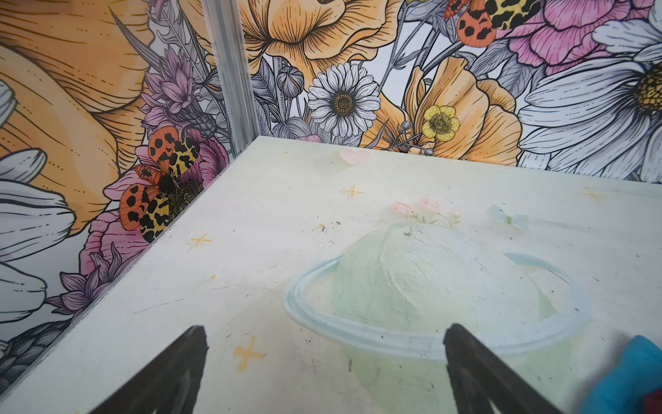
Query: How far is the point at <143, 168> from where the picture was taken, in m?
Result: 0.301
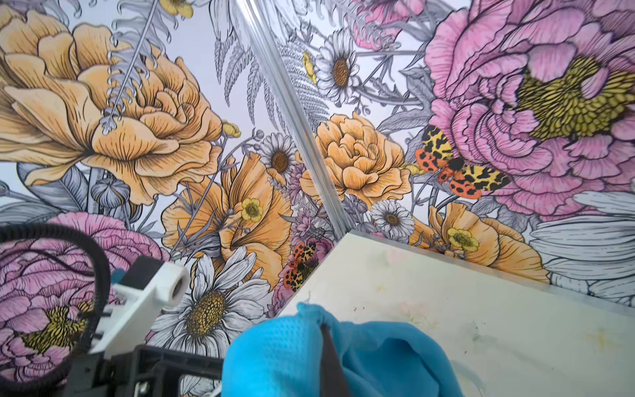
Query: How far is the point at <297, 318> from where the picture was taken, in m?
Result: 0.087
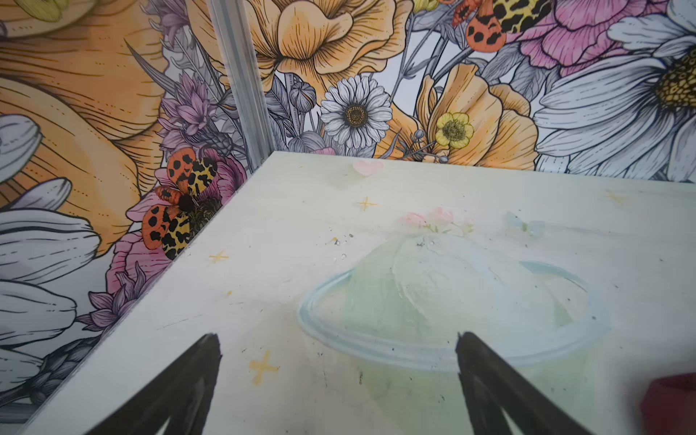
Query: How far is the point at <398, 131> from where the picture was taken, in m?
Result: 0.435
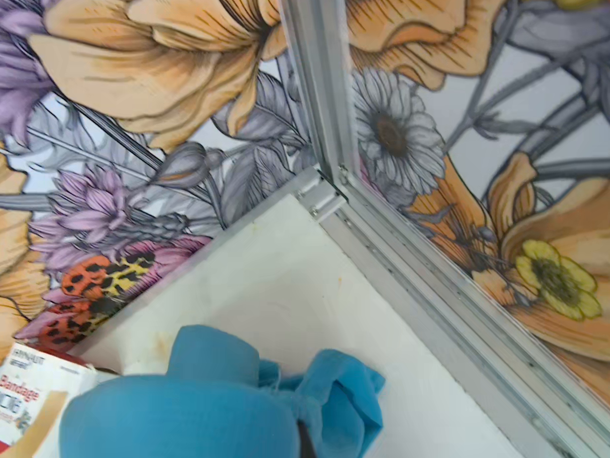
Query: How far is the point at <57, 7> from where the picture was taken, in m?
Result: 0.198
